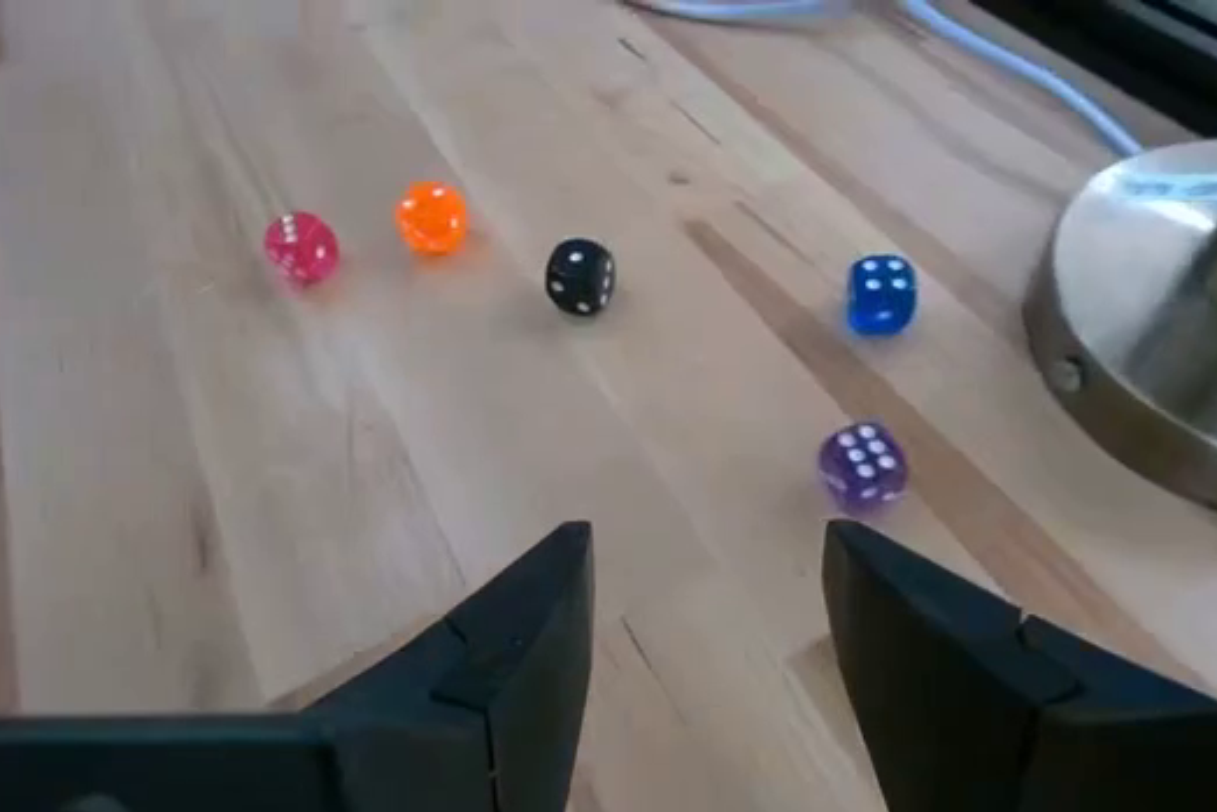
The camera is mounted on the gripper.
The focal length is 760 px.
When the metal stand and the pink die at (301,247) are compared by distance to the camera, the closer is the metal stand.
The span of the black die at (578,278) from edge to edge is 0.018 m.
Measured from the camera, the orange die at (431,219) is 0.207 m away.
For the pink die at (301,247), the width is 0.020 m.
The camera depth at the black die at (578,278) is 0.189 m.
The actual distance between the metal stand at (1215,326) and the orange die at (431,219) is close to 0.188 m.
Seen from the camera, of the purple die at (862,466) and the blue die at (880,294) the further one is the blue die.
